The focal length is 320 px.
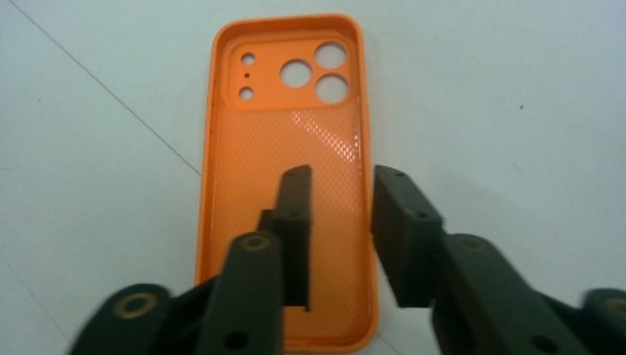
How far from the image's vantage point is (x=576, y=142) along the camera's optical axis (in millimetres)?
146

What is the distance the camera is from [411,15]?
172 mm

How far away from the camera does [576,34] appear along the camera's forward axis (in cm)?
16.1

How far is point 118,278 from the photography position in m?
0.15

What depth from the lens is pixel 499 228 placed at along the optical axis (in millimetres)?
139

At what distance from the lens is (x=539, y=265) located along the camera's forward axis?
13.4 centimetres

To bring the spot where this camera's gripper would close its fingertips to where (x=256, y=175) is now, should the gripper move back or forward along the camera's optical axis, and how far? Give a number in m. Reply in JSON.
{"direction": "forward", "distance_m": 0.042}

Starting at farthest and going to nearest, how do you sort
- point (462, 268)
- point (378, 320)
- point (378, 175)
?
point (378, 320)
point (378, 175)
point (462, 268)

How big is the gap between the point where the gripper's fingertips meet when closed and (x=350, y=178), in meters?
0.04

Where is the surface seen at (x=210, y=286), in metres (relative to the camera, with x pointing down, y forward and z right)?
(0.024, 0.069, -0.022)

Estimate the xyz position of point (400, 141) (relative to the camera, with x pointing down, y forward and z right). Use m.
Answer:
(-0.017, 0.154, 0.042)

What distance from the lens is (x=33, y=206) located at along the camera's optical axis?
0.526 ft

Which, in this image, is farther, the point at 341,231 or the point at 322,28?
the point at 322,28

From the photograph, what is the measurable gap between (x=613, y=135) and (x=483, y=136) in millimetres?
57

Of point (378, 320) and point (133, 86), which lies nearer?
point (378, 320)

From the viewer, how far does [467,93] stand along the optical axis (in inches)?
6.19

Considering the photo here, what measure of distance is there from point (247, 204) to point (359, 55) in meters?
0.09

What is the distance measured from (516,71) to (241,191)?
5.80 inches

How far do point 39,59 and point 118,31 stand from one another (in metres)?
0.05

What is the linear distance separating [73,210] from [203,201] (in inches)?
2.71

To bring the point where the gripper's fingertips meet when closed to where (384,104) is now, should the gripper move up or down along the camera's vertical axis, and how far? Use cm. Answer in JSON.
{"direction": "up", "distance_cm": 4.3}

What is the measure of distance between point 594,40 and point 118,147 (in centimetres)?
24.7

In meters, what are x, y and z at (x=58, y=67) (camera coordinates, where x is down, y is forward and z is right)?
(-0.063, 0.182, -0.145)

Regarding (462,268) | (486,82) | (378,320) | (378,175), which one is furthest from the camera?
(486,82)

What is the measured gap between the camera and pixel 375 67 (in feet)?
0.54

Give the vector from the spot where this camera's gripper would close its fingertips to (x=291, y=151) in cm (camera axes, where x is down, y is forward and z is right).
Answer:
(-1.9, 4.3, -1.9)

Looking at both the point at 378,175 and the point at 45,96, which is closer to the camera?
the point at 378,175
